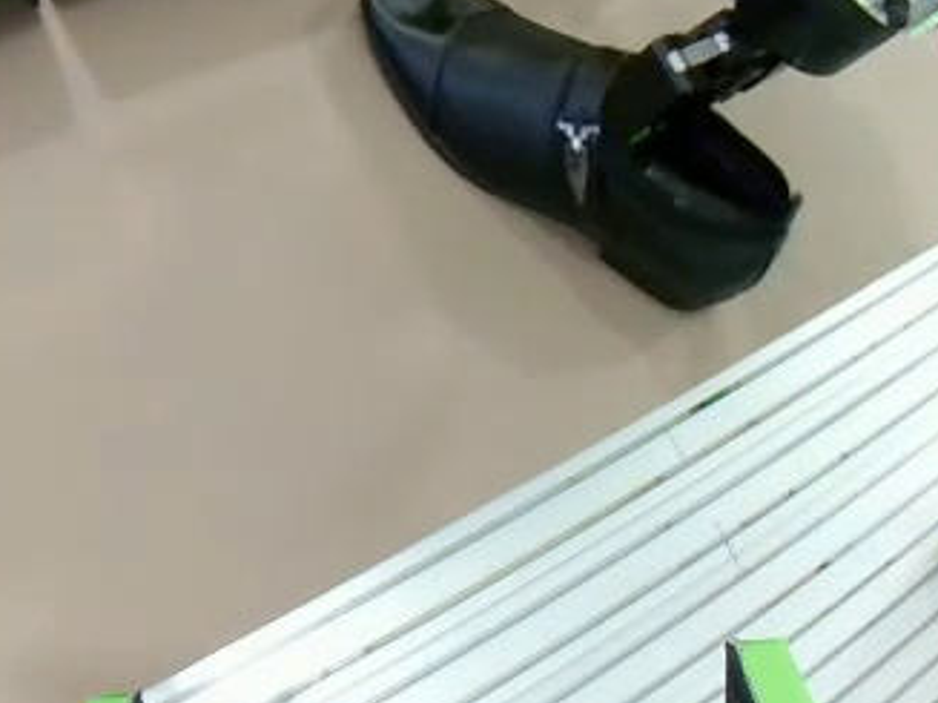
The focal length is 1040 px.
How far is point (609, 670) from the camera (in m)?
0.68
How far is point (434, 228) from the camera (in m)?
0.57
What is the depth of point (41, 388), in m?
0.50
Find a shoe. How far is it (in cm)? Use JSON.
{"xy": [687, 208], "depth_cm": 51.1}
